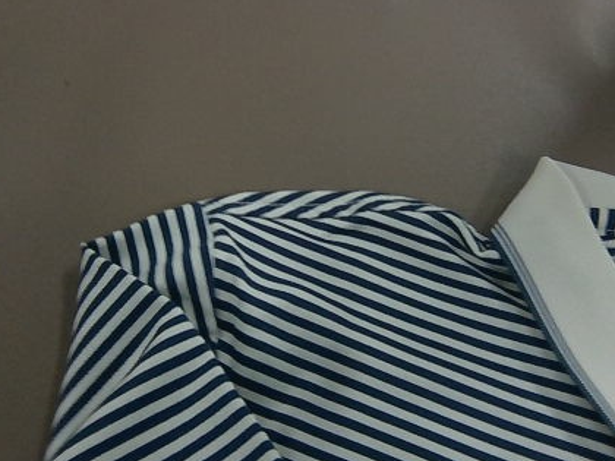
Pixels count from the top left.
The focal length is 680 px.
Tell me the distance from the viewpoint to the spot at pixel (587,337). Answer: ~24 cm
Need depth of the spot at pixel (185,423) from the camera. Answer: ~20 cm
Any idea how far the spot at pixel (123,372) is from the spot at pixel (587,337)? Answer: ~16 cm
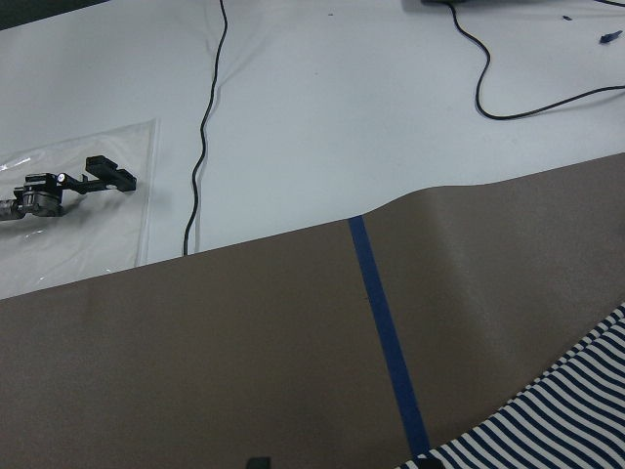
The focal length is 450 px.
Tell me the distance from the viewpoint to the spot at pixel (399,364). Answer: ~25 cm
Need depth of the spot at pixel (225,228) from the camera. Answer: ~47 cm
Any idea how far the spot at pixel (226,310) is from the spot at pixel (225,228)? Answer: ~19 cm
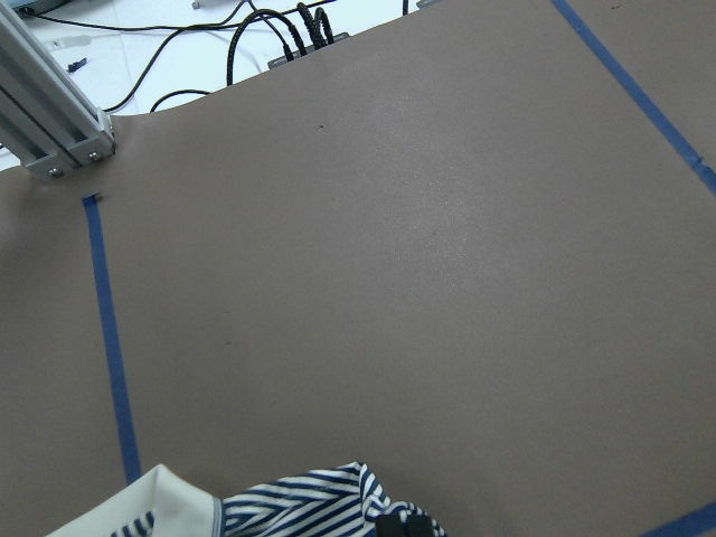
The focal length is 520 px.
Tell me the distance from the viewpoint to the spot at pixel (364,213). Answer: ~36 cm
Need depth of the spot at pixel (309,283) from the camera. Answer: ~34 cm
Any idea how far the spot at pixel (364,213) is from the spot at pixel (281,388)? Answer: ~13 cm
